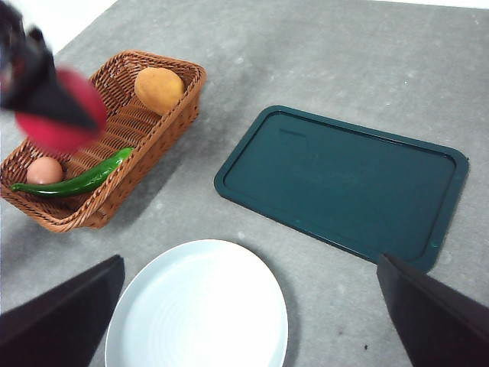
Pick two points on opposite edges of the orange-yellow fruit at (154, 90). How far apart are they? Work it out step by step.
True span ~ 6.4 cm
Opposite edges: (142, 103), (174, 72)
Span in pixels = sqrt((174 - 142)**2 + (103 - 72)**2) = 45 px
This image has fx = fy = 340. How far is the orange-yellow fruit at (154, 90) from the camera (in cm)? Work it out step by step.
Distance from the camera = focal length * true span / span in pixels = 340 * 6.4 / 45 = 48.4 cm
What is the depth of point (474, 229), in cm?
34.5
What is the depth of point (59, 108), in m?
0.28
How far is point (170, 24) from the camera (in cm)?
70.5
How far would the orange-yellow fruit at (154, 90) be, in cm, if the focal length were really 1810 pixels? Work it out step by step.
Distance from the camera = focal length * true span / span in pixels = 1810 * 6.4 / 45 = 257.4 cm
